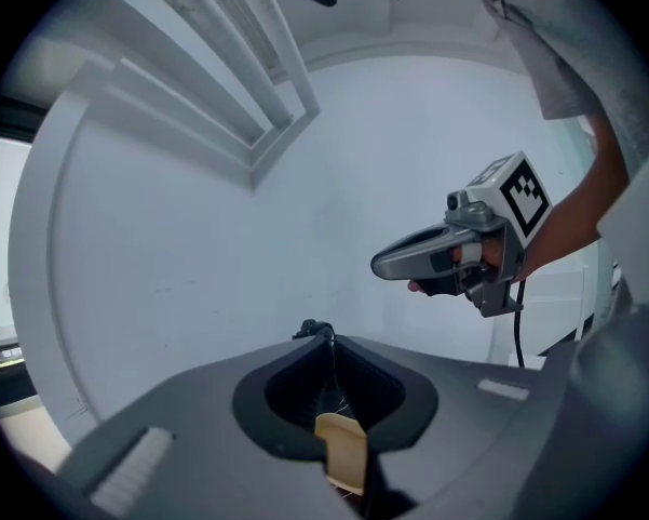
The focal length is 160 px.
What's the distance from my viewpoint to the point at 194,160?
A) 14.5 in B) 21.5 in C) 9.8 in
B
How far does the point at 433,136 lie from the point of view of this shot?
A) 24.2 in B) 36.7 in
A
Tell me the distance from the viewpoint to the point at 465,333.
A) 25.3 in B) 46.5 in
A
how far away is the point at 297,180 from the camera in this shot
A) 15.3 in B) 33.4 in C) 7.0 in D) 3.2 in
B
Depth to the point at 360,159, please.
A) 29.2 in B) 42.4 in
A
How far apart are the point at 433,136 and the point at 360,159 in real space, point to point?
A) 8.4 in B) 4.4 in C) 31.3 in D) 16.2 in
D
